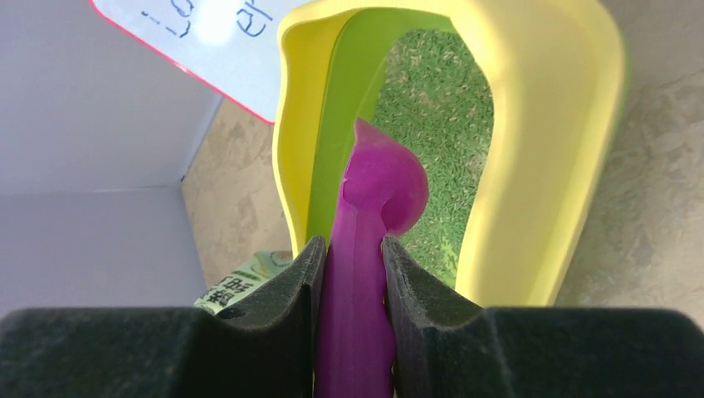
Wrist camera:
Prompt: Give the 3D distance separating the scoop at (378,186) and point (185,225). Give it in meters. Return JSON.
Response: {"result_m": 1.045}

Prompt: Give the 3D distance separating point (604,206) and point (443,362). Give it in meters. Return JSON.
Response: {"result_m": 0.291}

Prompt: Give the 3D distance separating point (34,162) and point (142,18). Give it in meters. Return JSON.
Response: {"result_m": 0.554}

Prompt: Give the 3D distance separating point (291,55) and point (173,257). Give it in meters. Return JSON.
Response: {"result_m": 0.882}

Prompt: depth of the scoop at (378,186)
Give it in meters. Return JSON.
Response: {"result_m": 0.176}

